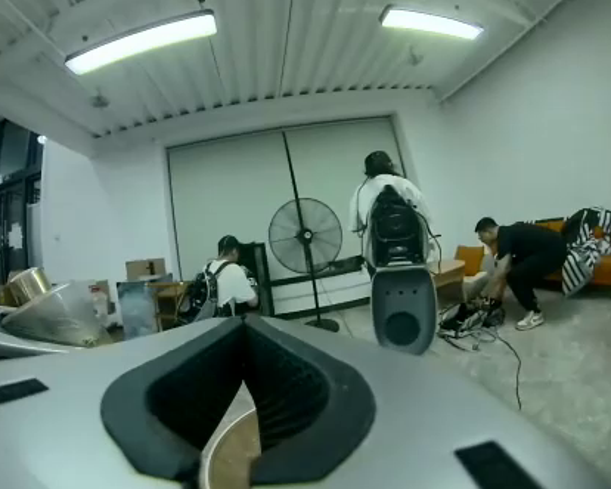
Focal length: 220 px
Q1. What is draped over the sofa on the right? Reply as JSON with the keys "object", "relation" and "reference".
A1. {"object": "black and white patterned cloth", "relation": "on", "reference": "orange sofa"}

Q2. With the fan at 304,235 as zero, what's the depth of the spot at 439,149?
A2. 80 cm.

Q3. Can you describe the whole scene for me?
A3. This is a wide, distorted view of a white-walled room with bright ceiling lights, with the grey and black gripper filling the foreground. Three people are in the room: two in white tops with black backpacks, and one in dark clothes bending over on the right. There is also a standing fan, an orange sofa and some clutter on the left.

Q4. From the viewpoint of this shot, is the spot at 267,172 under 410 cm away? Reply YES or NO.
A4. YES.

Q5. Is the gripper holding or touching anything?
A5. A rounded tan or gold-coloured object shows in the gap at the bottom of the gripper, but it isn't clear whether it is being held.

